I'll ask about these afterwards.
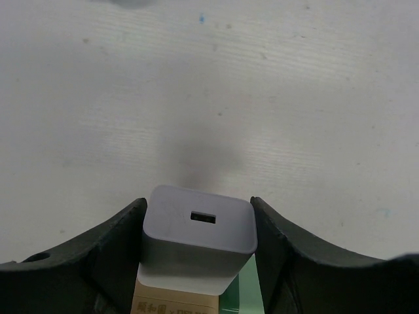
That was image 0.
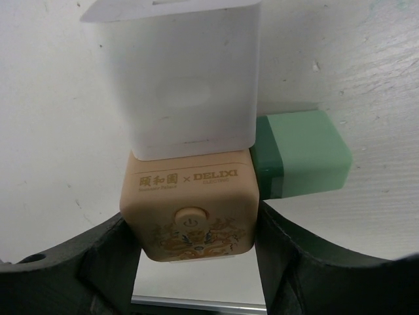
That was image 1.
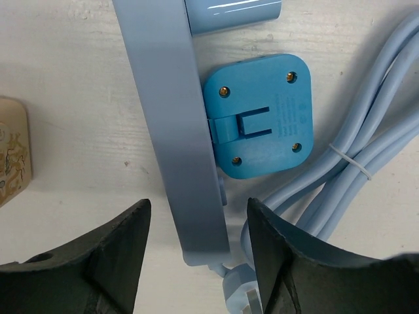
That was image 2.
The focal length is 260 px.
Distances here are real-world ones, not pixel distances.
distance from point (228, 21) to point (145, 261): 173 mm.
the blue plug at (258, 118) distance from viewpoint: 132 mm.
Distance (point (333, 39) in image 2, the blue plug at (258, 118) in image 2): 65 mm.
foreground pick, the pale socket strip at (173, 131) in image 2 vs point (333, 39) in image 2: The pale socket strip at (173, 131) in image 2.
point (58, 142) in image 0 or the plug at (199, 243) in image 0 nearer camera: The plug at (199, 243) in image 0.
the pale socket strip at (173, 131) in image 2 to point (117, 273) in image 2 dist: 63 mm.
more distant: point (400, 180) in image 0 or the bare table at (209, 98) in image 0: Point (400, 180) in image 0.
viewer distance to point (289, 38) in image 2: 141 mm.
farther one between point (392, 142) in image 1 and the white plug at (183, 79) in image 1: Point (392, 142) in image 1.
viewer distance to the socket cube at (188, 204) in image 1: 100 mm.
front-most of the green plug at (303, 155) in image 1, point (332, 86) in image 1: The green plug at (303, 155) in image 1.
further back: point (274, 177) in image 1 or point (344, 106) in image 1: Point (344, 106) in image 1.
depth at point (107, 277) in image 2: 84 mm.
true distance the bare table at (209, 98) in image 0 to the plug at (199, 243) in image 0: 107 mm.
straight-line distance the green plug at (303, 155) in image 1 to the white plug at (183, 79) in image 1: 61 mm.
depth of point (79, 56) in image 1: 172 mm.
